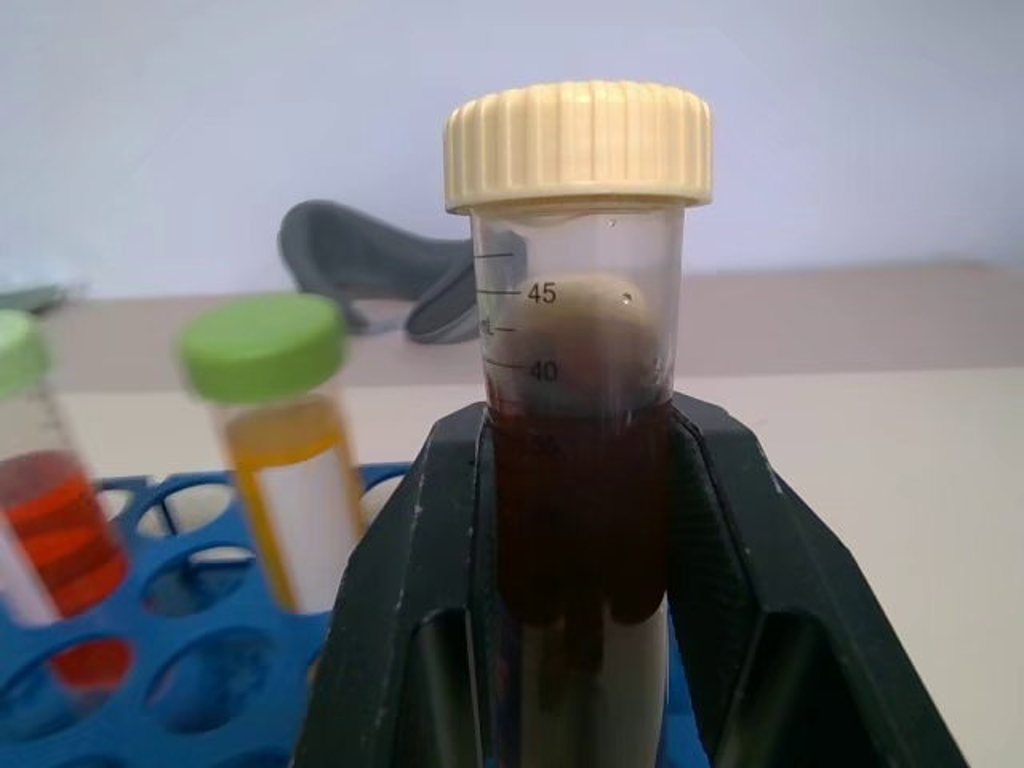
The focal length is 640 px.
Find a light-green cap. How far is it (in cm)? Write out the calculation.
Pixel: (268, 348)
Opposite edges: (183, 366), (344, 331)
Size in pixels = sqrt((344 - 183)^2 + (366 - 331)^2) = 165 px
True size: about 3.5 cm
Depth = focal length * true size / size in pixels = 640 * 3.5 / 165 = 13.6 cm
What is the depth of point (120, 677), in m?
0.153
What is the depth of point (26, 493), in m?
0.147
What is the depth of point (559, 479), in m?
0.074
